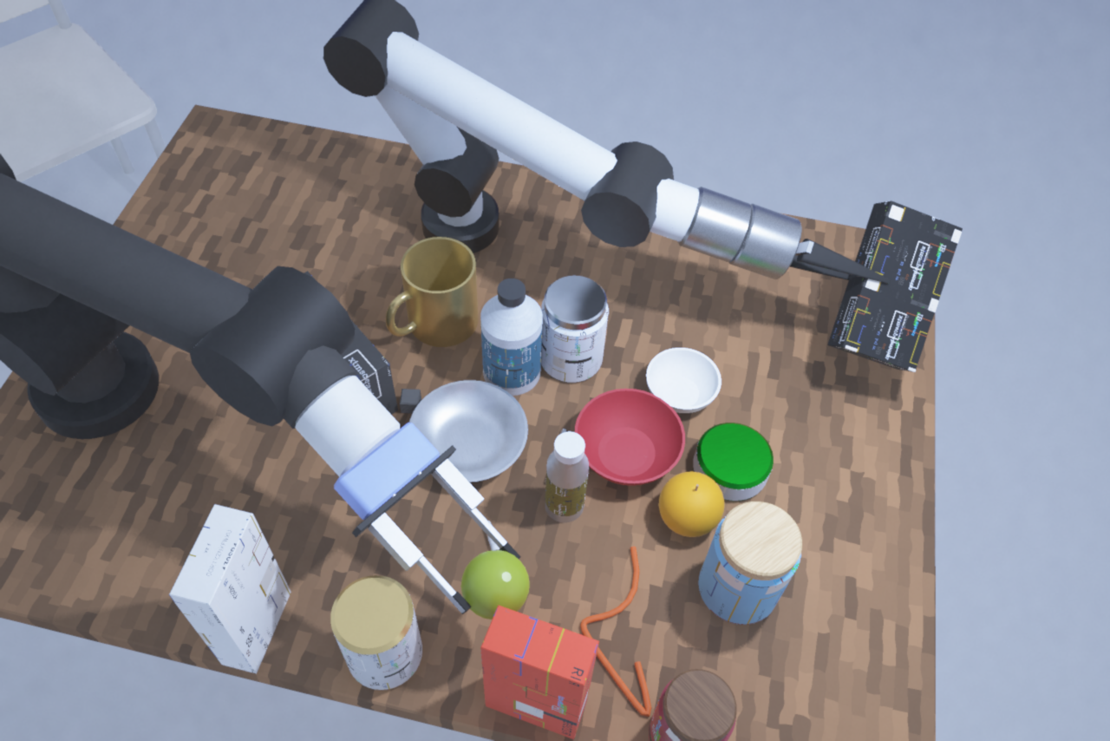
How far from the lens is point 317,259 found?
1.25m

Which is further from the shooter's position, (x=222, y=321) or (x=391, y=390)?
(x=391, y=390)

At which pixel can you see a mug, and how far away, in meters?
(441, 308), 1.114 meters

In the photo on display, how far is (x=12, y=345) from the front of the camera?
0.95 meters

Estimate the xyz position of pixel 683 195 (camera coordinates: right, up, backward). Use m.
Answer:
(0.137, 0.186, -1.027)

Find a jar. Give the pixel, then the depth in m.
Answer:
[750, 562], 0.891 m

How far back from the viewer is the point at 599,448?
1094 mm

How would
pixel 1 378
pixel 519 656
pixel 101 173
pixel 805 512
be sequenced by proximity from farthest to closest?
pixel 101 173 → pixel 1 378 → pixel 805 512 → pixel 519 656

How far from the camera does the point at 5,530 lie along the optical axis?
1017mm

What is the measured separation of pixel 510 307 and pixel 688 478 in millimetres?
262

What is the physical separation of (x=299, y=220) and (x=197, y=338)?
0.45m

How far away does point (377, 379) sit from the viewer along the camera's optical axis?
41.24 inches

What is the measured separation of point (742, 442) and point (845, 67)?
2320 mm

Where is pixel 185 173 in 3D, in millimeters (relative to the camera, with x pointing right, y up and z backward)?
(-510, 271, -1330)

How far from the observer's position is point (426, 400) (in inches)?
43.16

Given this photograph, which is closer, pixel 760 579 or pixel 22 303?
pixel 760 579

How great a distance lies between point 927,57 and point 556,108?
47.95 inches

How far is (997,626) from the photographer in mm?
1983

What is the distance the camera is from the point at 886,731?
3.045 ft
